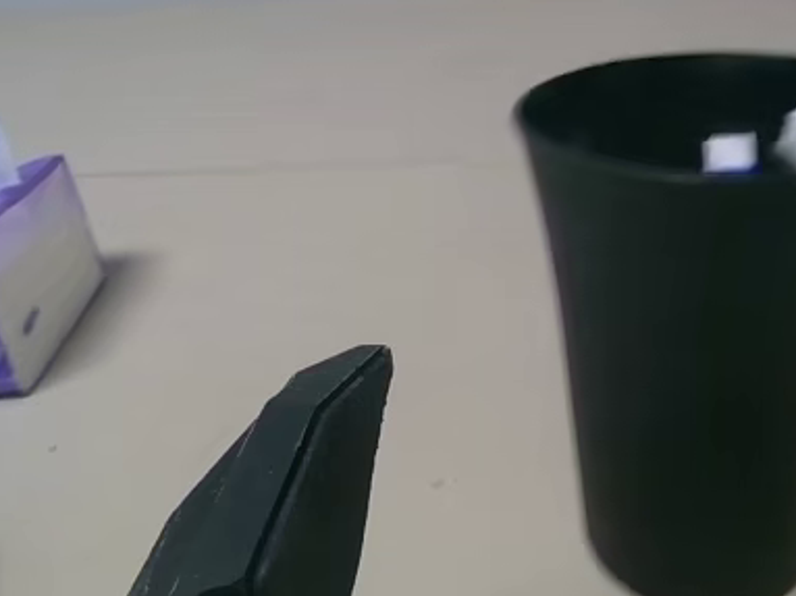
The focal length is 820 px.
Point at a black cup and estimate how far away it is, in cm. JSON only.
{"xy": [703, 285], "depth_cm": 14.6}
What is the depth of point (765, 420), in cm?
16.5
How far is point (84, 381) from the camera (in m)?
0.301
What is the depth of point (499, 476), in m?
0.245
